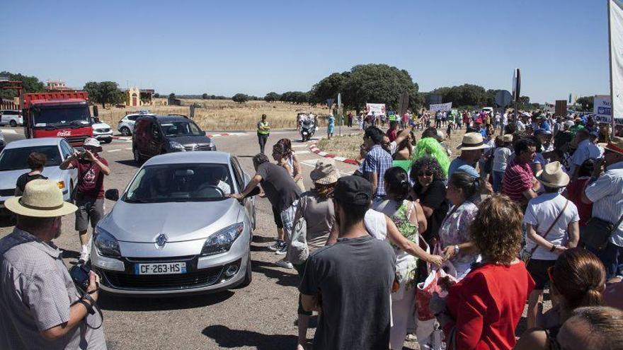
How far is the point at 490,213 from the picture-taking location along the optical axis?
2.89 m

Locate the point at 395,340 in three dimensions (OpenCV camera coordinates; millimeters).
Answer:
(706, 1393, 4031)

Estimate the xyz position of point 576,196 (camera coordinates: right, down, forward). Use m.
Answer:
(3.10, 0.26, 5.60)

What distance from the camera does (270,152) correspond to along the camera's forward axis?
2280 cm

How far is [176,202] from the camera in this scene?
6.17 metres

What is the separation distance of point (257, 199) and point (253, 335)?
22.9ft

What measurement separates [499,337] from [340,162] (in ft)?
53.9

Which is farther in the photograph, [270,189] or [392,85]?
[392,85]

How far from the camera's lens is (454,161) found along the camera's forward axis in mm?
6090

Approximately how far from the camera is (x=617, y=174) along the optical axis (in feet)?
15.0

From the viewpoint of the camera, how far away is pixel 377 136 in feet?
23.2

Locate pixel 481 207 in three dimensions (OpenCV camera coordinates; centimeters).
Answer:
(106, 20, 299)

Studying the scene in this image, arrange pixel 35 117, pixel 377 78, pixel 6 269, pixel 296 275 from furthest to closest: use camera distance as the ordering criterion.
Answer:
pixel 377 78
pixel 35 117
pixel 296 275
pixel 6 269

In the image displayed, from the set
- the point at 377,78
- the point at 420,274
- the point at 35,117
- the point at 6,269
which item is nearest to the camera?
the point at 6,269

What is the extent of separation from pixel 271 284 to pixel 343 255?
3.72 meters

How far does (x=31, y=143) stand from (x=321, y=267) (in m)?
10.9

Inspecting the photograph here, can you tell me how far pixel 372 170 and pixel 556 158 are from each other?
13.1ft

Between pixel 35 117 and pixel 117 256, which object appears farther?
pixel 35 117

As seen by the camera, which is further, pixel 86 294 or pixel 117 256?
pixel 117 256

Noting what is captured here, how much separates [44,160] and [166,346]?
4.07m

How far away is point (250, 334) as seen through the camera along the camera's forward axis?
4.86 meters

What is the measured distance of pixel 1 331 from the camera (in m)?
2.62

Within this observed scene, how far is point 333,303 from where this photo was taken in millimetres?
2705
